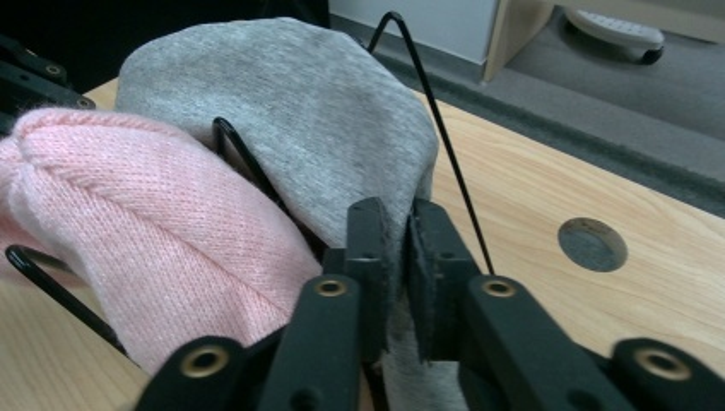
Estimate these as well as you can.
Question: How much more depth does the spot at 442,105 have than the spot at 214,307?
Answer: 31.6 cm

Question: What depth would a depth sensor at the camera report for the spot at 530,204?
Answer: 31.0 cm

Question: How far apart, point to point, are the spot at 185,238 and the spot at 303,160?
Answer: 4.5 cm

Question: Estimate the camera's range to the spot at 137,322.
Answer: 9.0 cm

